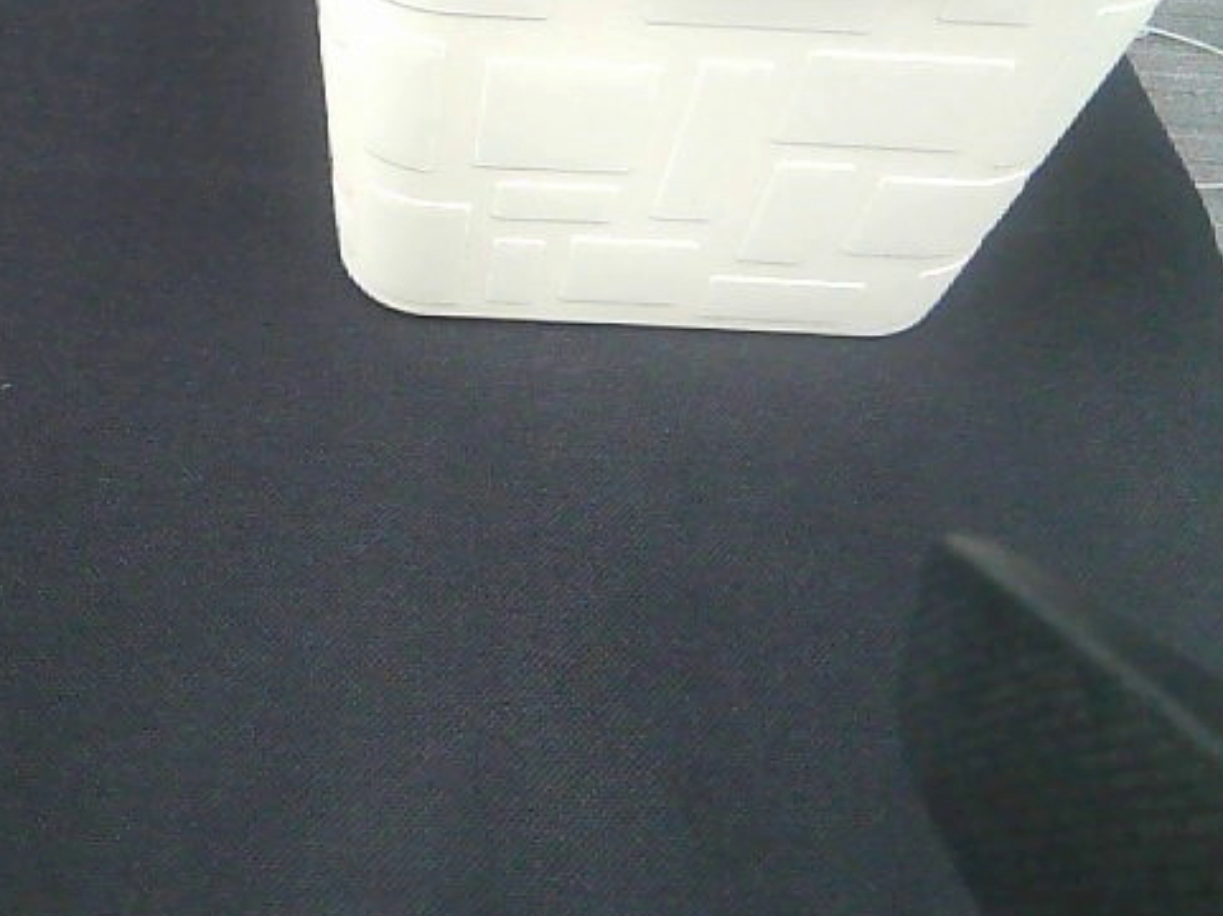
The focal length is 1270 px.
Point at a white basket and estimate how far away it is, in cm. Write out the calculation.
Location: (733, 110)
Endpoints: (321, 33), (1137, 33)
Size in the image = 1137 - 321 = 816 px
Real size ≈ 20.4 cm
Distance = focal length × real size / size in the image = 1270 × 20.4 / 816 = 31.8 cm
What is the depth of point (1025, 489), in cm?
38.9
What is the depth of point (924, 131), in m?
0.34
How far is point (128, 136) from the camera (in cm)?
46.0
